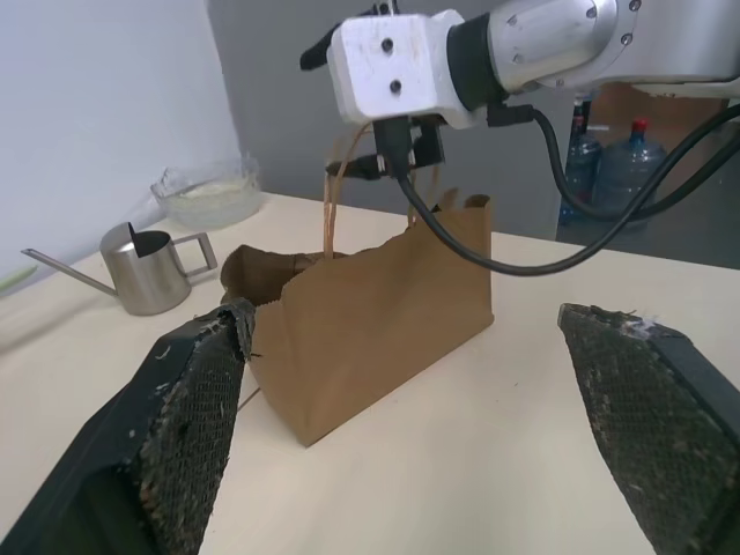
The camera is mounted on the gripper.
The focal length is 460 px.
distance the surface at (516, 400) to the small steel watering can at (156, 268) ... 37.2 centimeters
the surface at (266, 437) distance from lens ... 33.0 centimeters
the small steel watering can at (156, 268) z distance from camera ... 47.3 centimeters
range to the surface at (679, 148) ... 24.4 centimeters
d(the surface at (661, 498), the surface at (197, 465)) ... 7.2 centimeters
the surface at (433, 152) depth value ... 29.1 centimeters
